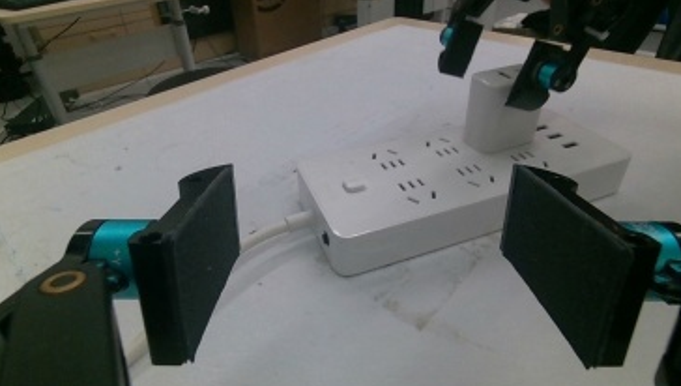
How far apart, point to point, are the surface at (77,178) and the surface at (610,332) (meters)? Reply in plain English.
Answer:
Roughly 0.366 m in a straight line.
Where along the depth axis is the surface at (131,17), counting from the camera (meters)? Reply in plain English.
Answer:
I'd estimate 2.075 m.
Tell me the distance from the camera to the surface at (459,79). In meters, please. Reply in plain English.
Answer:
0.469 m.
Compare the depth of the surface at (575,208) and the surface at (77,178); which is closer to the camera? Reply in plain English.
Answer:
I'd say the surface at (575,208).
